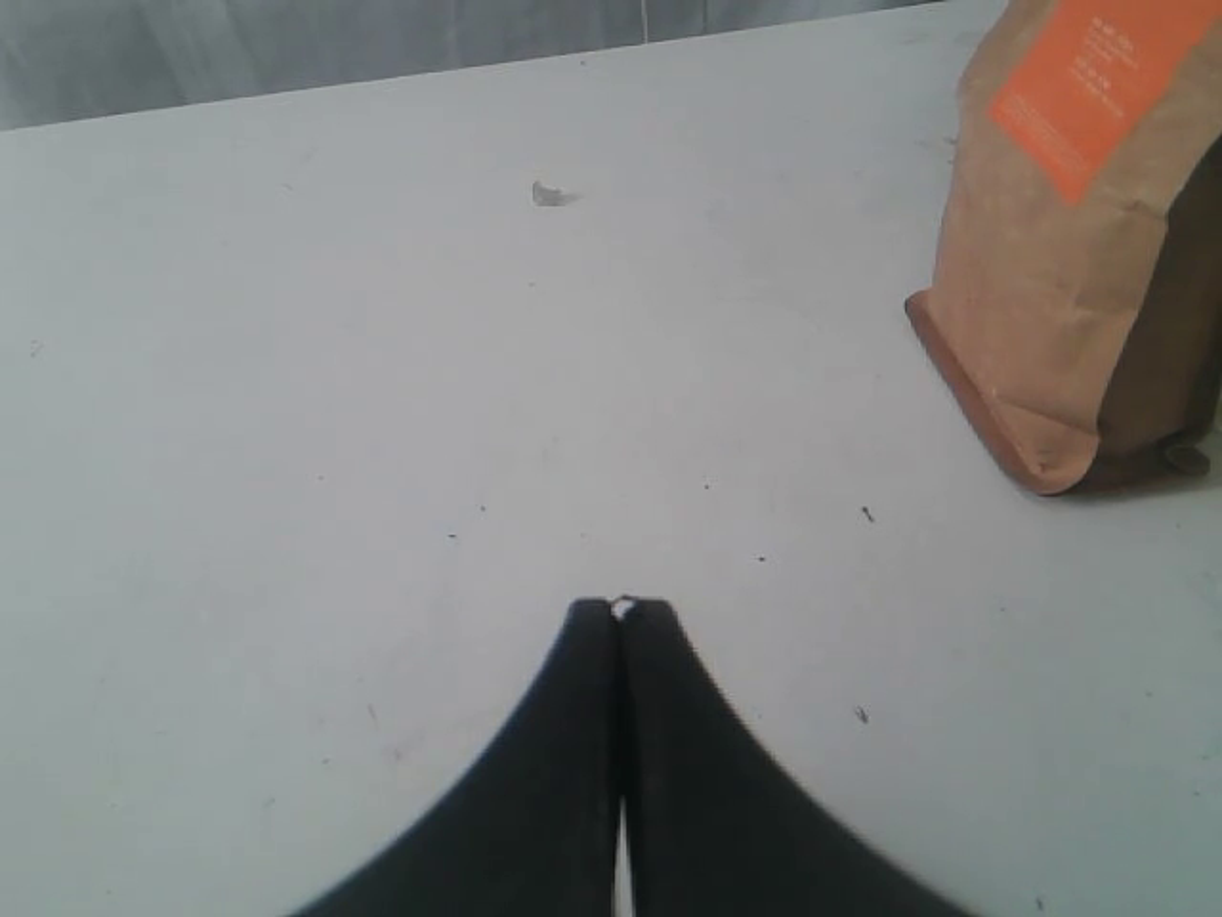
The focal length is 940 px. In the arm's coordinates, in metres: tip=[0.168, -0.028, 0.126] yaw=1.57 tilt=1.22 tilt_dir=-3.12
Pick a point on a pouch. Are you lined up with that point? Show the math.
Pouch: at (1079, 249)
Going straight down, the gripper lands: below the image
Offset right in the image ≈ 0.133 m
Offset up in the image ≈ 0.169 m
Image right, in the arm's axes = (cos(yaw), sin(yaw)) = (cos(1.57), sin(1.57)) = (0.001, 1.000)
Image up, in the arm's axes = (-sin(yaw), cos(yaw)) = (-1.000, 0.001)
Move = offset right × image right + offset up × image up = 0.133 × (0.001, 1.000) + 0.169 × (-1.000, 0.001) = (-0.169, 0.133) m
Target = tip + move = (0.168, -0.028) + (-0.169, 0.133) = (-0.001, 0.105) m
Distance to move = √((-0.169)² + 0.133²) = 0.215 m
Lined up (within 0.02 m)? 0.215 ≥ 0.02, so no
